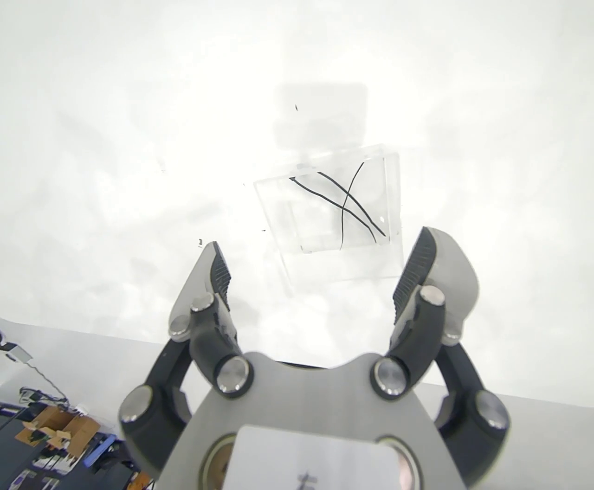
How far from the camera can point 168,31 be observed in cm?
13.5

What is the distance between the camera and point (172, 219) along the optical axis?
0.212 m

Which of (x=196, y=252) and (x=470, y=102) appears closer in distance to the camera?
(x=470, y=102)

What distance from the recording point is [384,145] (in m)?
0.150

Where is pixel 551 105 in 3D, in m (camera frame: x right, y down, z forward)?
(0.144, -0.076, 0.126)

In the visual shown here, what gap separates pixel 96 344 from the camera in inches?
18.02

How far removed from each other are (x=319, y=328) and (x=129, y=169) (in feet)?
0.874

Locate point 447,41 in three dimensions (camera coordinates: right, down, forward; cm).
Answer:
(7.6, -10.7, 11.9)

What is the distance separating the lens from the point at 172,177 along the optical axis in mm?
188

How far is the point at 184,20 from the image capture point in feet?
0.430

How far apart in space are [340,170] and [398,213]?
61 mm

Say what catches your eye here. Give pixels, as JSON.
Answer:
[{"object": "clear plastic box", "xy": [385, 170]}]

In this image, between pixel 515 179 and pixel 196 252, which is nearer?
pixel 515 179

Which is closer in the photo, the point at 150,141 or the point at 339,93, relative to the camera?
the point at 339,93

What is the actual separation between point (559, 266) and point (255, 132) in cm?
27.9

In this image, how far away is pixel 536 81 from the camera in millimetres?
122

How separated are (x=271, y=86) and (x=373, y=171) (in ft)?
0.309

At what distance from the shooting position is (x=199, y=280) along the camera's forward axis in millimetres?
93
